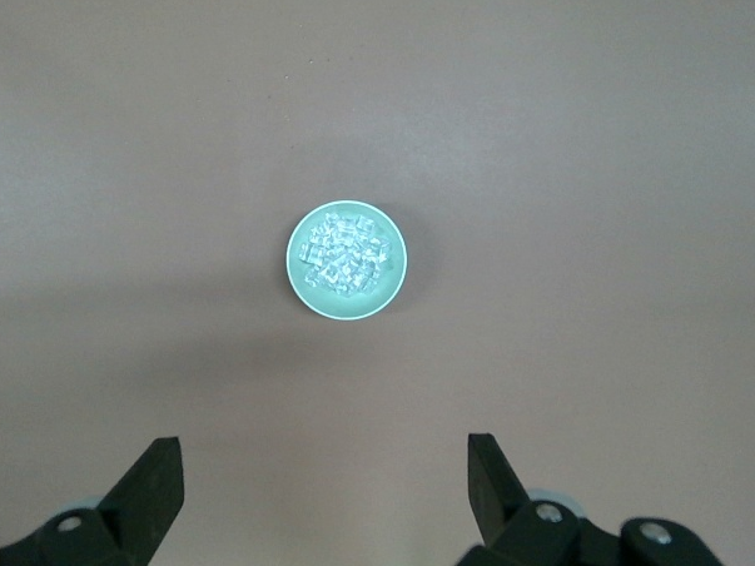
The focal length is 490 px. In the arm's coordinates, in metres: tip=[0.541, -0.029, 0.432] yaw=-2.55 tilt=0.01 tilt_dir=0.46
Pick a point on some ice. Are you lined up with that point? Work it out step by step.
Ice: pixel (344, 256)
Spot straight below the gripper: (347, 277)
Error right in the picture ≈ -0.002 m
Error up in the picture ≈ 0.026 m
Picture right, in the arm's axes = (cos(yaw), sin(yaw)) = (cos(-2.55), sin(-2.55)) = (-0.830, -0.558)
Picture up, in the arm's axes = (-sin(yaw), cos(yaw)) = (0.558, -0.830)
Move = error right × picture right + error up × picture up = -0.002 × (-0.830, -0.558) + 0.026 × (0.558, -0.830) = (0.016, -0.020) m
Goal = tip + move = (0.541, -0.029) + (0.016, -0.020) = (0.557, -0.049) m
Length of the move = √(0.016² + (-0.020)²) = 0.026 m
Lined up (within 0.02 m)? 0.026 ≥ 0.02, so no
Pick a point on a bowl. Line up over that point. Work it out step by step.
Bowl: pixel (294, 266)
Spot straight below the gripper: (347, 277)
Error right in the picture ≈ -0.060 m
Error up in the picture ≈ 0.016 m
Picture right, in the arm's axes = (cos(yaw), sin(yaw)) = (cos(-2.55), sin(-2.55)) = (-0.830, -0.558)
Picture up, in the arm's axes = (-sin(yaw), cos(yaw)) = (0.558, -0.830)
Move = error right × picture right + error up × picture up = -0.060 × (-0.830, -0.558) + 0.016 × (0.558, -0.830) = (0.059, 0.020) m
Goal = tip + move = (0.541, -0.029) + (0.059, 0.020) = (0.600, -0.009) m
Length of the move = √(0.059² + 0.020²) = 0.062 m
Lined up before the move (within 0.02 m)? 0.062 ≥ 0.02, so no
